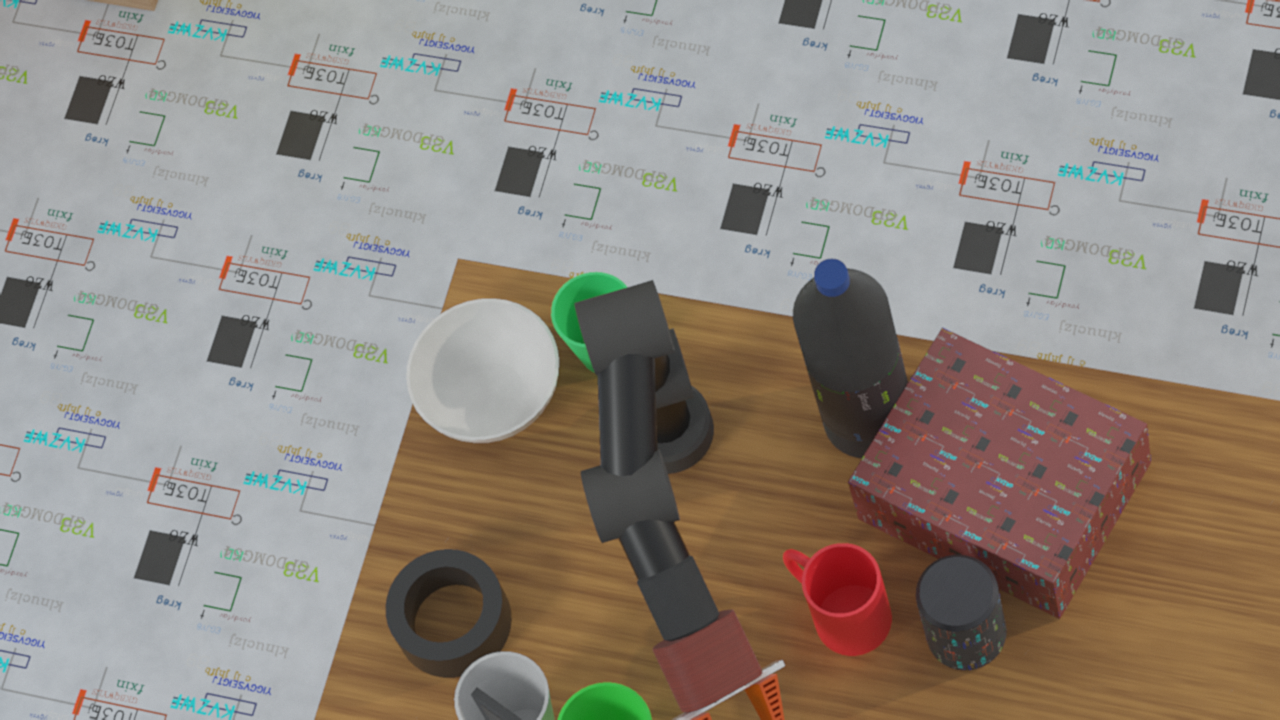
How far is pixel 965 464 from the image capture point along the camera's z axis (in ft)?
11.253

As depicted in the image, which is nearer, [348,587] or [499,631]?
[499,631]

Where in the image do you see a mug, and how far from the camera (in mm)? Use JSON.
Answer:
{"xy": [844, 597], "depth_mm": 3489}

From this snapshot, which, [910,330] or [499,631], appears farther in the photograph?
[910,330]

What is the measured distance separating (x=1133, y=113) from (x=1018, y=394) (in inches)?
41.02

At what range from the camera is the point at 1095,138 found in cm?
440.8

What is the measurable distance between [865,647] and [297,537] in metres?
1.092

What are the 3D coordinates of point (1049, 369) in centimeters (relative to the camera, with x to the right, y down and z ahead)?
(38.9, 0.9, 355.7)

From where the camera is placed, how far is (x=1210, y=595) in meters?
3.436

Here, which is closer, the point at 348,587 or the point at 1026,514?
the point at 1026,514

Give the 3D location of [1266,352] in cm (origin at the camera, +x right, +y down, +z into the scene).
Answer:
(71.2, -0.9, 425.8)

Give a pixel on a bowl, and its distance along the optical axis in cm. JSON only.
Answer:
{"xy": [483, 370], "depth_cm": 365.0}

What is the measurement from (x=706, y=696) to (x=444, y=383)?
50.4cm

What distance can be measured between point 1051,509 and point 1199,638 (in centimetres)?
18.3

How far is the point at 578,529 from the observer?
140.42 inches

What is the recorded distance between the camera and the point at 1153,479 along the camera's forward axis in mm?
3493

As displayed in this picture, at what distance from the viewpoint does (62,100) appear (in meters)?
4.665

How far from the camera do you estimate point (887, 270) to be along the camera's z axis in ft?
14.369

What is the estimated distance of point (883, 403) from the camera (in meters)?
3.450
